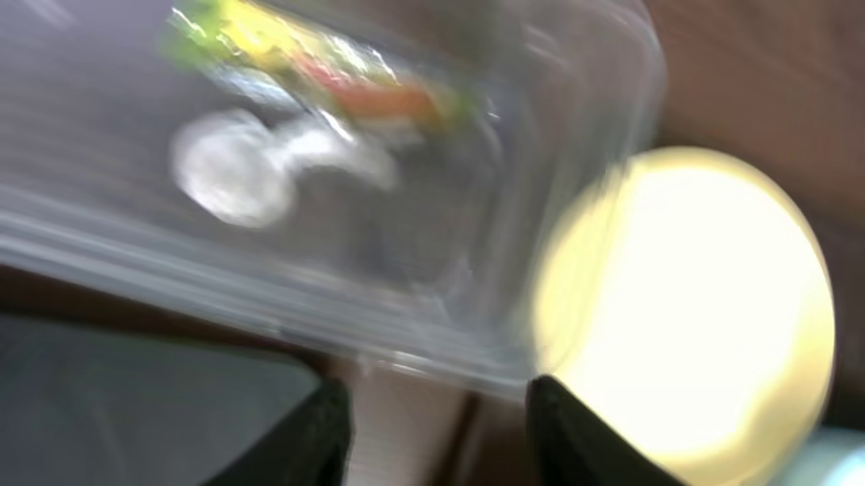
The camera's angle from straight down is 10 deg.
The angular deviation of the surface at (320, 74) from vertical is 89 deg.
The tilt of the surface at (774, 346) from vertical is 66 deg.
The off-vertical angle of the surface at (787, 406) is 37 deg.
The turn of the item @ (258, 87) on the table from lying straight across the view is 20 deg.
